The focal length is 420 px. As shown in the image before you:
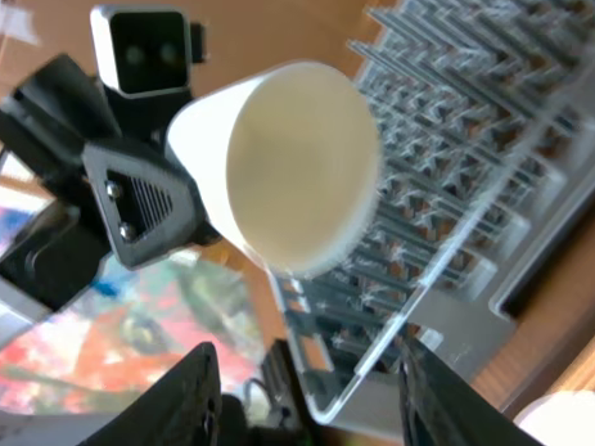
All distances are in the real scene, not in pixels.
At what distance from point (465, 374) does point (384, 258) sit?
0.558 ft

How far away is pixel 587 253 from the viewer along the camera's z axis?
0.309 meters

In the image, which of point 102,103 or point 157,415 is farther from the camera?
point 102,103

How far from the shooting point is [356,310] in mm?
463

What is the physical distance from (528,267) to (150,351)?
2.912ft

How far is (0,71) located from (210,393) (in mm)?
855

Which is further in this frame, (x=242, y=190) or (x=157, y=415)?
(x=242, y=190)

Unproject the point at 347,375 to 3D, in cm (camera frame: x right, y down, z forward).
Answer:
(5.1, 15.5, 42.1)

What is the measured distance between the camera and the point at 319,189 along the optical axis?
156 mm

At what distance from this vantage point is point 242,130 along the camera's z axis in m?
0.136

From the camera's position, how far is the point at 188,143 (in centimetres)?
15.9

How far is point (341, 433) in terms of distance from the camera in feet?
1.582

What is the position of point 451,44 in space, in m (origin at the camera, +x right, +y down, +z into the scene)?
(0.192, -0.222, 0.513)

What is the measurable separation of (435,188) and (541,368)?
221 mm

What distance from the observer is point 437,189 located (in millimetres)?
458

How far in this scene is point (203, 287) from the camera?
0.985 meters

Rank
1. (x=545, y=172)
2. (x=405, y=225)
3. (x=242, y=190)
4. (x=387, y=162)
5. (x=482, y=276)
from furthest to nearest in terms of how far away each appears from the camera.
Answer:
(x=387, y=162), (x=405, y=225), (x=482, y=276), (x=545, y=172), (x=242, y=190)

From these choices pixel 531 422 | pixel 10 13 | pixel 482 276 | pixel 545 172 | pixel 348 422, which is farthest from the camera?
pixel 10 13

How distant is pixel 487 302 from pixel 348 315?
0.166 metres

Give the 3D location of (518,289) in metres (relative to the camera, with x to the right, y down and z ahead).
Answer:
(0.177, 0.054, 0.331)

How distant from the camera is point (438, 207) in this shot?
0.446 meters

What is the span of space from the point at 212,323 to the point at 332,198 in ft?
2.967

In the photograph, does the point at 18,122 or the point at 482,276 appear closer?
the point at 18,122
